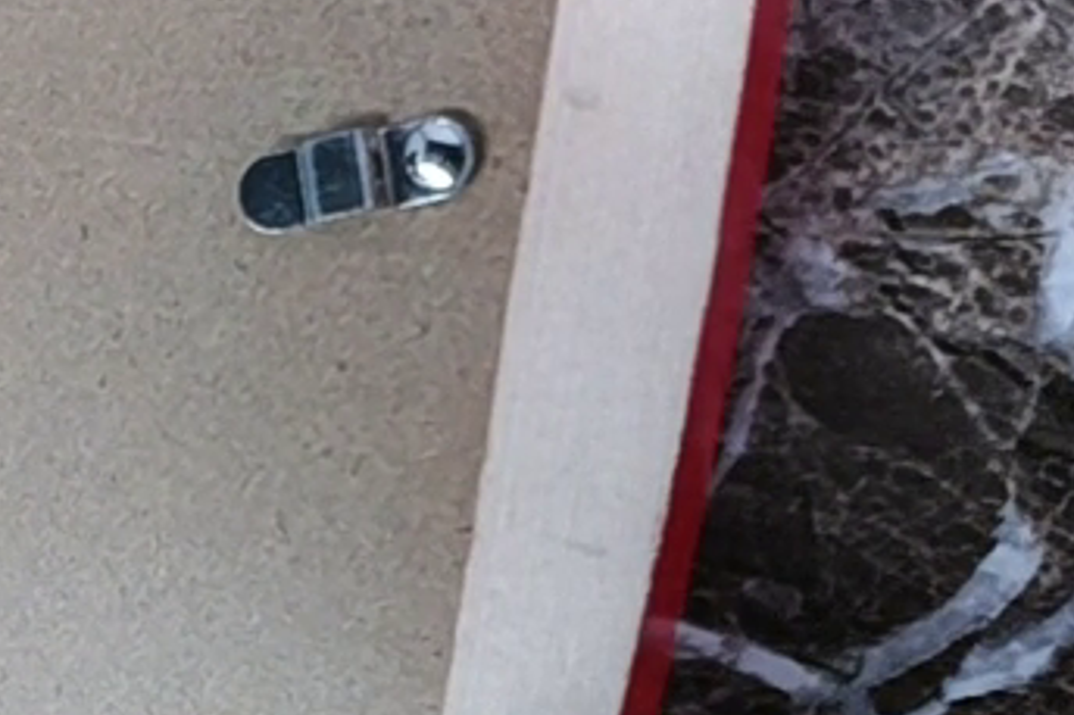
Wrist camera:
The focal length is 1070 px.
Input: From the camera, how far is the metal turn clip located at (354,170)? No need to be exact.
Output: Approximately 10 centimeters
